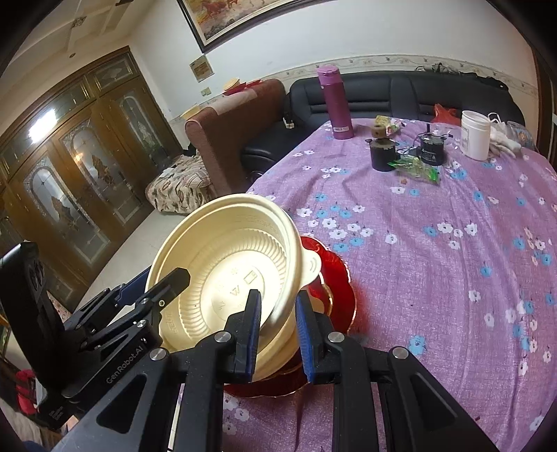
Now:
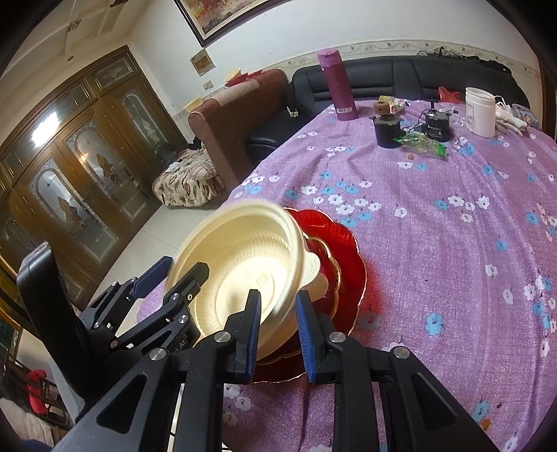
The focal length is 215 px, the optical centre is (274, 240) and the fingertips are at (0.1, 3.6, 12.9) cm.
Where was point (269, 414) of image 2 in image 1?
[266, 424]
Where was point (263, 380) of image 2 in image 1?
[260, 395]
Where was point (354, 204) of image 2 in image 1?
[346, 229]
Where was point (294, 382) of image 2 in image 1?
[288, 397]
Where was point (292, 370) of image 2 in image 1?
[287, 387]
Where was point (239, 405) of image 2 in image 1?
[238, 416]
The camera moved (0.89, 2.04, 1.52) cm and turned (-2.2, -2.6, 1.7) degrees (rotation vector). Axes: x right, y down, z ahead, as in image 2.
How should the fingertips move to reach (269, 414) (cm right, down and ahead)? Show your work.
Match in image 1: (266, 424)
Lens distortion: noticeable, but triangulation still works here
Without the rotation = (266, 424) rotated by (2.2, 2.6, -1.7) degrees = (281, 410)
Parallax in x = 281 - 269 = 12 px
Pixels from centre = 281 - 274 = 7 px
Depth = (focal length * move right - pixels from centre * move ahead) / parallax = (215 * 0.89 - 7 * 1.52) / 12 = (191.35 - 10.64) / 12 = 180.71 / 12 = 15.1 cm
Right of the camera ~ -0.4 cm
Down from the camera ~ 16.3 cm
From the fingertips = (right, down, depth) - fingertips = (-0.4, 16.3, 15.1) - (0.1, 3.6, 12.9) = (-0.5, 12.7, 2.2) cm
Between the fingers? no
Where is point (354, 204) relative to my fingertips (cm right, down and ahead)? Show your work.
Match in image 1: (346, 229)
Lens distortion: too large to triangulate
Depth by eye ~ 30.0 cm
Right of the camera ~ 11.8 cm
Down from the camera ~ -5.2 cm
From the fingertips = (right, down, depth) - fingertips = (11.8, -5.2, 30.0) - (0.1, 3.6, 12.9) = (11.7, -8.8, 17.1) cm
Between the fingers? no
